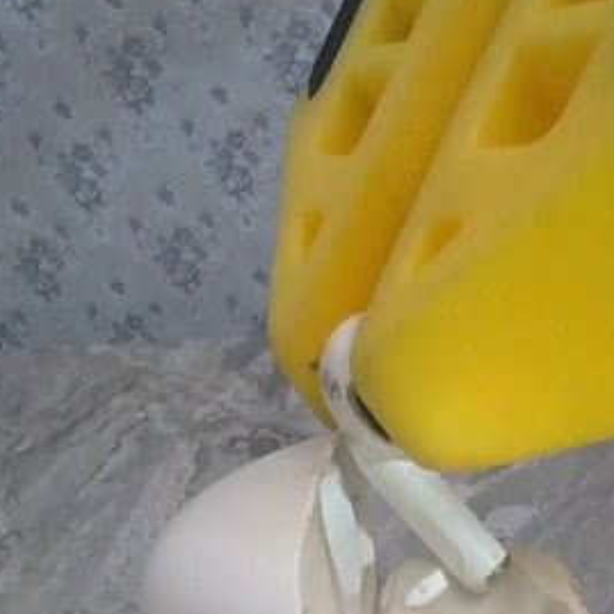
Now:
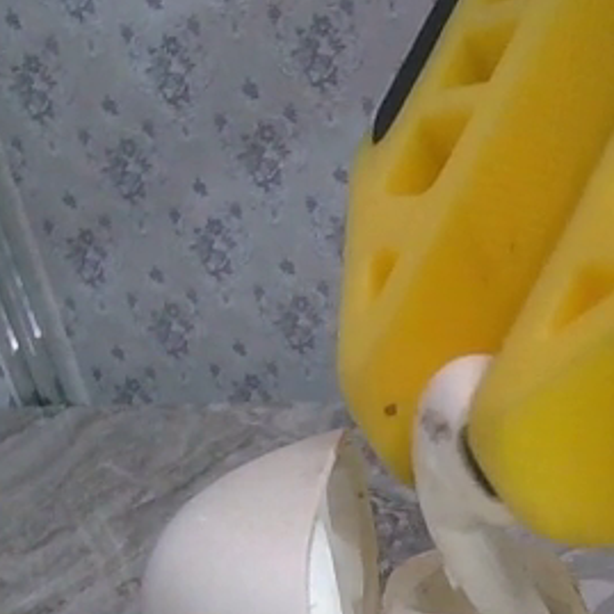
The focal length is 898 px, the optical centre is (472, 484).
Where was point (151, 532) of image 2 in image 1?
[34, 482]
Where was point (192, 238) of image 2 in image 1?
[58, 166]
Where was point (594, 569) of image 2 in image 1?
[510, 495]
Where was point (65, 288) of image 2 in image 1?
out of view
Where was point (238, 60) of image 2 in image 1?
out of view
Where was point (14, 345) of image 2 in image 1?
out of view
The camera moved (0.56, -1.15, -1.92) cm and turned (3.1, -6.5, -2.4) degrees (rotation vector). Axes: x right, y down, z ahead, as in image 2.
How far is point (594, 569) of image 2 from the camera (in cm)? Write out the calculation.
Match in image 1: (510, 495)
Lens distortion: small
Without the rotation = (510, 495) rotated by (-3.1, 6.5, 2.4) degrees = (612, 548)
Parallax in y = 548 − 569 = -21 px
Pixels from centre = 548 − 484 = 64 px
Depth = (focal length × move down − pixels from centre × move ahead) ÷ parallax = (898 × (-1.15) − 64 × (-1.92)) ÷ (-21) = (-1032.7 − (-122.88)) ÷ (-21) = -909.82 ÷ (-21) = 43.3 cm
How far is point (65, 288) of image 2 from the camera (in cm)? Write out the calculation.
Match in image 1: out of view, so can't triangulate
Depth ≈ 74.9 cm
